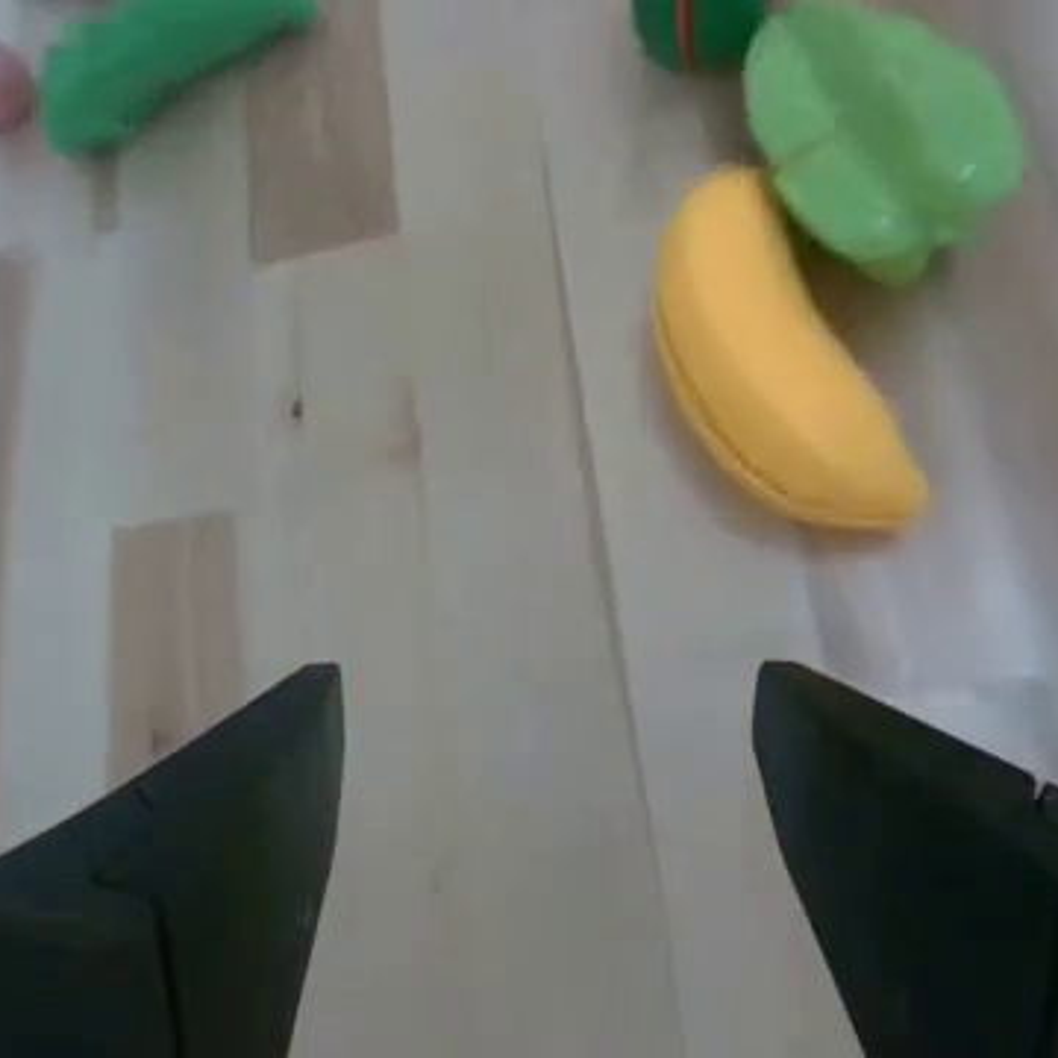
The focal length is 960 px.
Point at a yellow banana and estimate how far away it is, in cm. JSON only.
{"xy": [783, 354], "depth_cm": 20.4}
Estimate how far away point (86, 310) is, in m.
0.29
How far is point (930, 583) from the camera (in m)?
0.21
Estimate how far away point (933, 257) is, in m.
0.23
